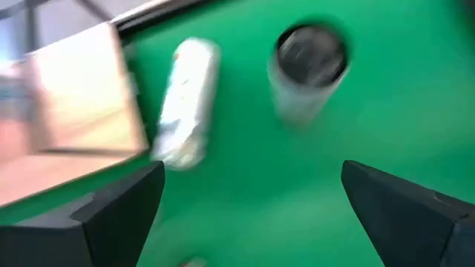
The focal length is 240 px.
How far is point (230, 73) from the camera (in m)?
0.343
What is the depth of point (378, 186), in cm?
8.4
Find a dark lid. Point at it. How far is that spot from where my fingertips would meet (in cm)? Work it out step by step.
Where the fingertips would meet: at (261, 175), depth: about 10.9 cm
Dark lid: at (310, 47), depth: about 20.4 cm
Ahead = object depth - fingertip depth = 20.4 - 10.9 = 9.5 cm
Right of the fingertips: about 5.1 cm
Down from the fingertips: about -9.2 cm
Total distance = sqrt(ahead^2 + right^2 + down^2) = sqrt(9.5^2 + 5.1^2 + (-9.2)^2) = 14.2 cm
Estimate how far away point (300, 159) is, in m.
0.314
